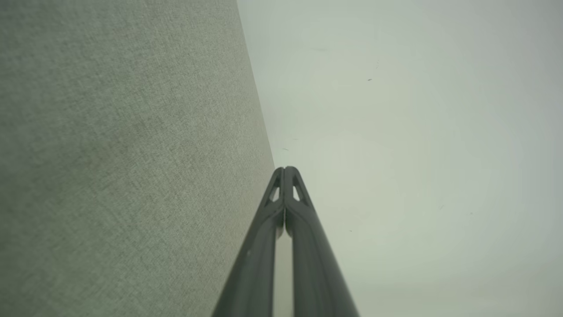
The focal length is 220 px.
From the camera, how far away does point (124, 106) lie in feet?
0.50

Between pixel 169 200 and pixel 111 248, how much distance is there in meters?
0.06

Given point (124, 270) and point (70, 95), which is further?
point (124, 270)

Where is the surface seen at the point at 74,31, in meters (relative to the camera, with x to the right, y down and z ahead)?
(-0.127, -0.084, 0.120)

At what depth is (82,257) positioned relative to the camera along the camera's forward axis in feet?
0.39

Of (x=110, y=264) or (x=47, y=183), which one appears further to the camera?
(x=110, y=264)

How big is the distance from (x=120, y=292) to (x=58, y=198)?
0.250ft

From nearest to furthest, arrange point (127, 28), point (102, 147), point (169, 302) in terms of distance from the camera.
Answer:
point (102, 147) < point (127, 28) < point (169, 302)

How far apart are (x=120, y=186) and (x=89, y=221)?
2.9 cm

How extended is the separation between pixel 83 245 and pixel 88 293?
2.9cm

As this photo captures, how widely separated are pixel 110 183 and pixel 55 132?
42 millimetres

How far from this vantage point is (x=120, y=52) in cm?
15.0

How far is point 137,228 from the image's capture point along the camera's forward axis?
15.6 centimetres

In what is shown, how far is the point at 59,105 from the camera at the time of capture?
0.11 metres

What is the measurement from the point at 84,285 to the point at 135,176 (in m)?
0.07

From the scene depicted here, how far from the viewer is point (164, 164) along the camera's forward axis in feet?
0.60

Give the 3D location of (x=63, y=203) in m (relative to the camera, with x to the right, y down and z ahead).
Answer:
(-0.122, 0.019, 0.112)

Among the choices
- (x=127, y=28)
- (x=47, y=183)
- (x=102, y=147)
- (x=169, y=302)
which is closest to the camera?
(x=47, y=183)

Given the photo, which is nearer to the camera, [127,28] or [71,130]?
[71,130]

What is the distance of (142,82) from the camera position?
165mm

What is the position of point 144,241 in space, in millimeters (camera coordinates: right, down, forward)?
(-106, 56, 160)

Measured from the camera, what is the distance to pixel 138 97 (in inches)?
6.39

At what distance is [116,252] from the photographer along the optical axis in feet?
0.46
